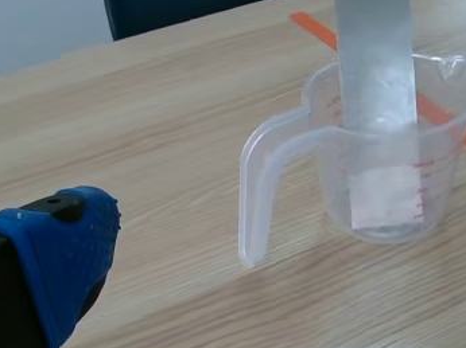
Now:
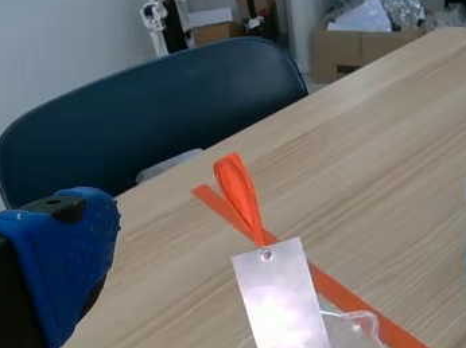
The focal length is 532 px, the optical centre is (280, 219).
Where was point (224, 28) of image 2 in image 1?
out of view
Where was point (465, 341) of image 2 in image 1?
out of view
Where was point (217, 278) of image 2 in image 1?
[301, 80]
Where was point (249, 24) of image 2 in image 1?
out of view
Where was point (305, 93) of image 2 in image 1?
out of view
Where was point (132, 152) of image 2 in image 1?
out of view
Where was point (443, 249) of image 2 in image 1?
out of view
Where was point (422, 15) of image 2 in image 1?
out of view
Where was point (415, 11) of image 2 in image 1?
out of view
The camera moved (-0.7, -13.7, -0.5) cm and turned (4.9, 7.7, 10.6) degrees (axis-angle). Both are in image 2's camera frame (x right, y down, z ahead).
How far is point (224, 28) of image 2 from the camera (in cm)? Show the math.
In image 1: out of view, so can't triangulate
Estimated depth ≈ 232.8 cm
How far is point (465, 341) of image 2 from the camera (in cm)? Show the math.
In image 1: out of view, so can't triangulate
Estimated depth ≈ 40.2 cm
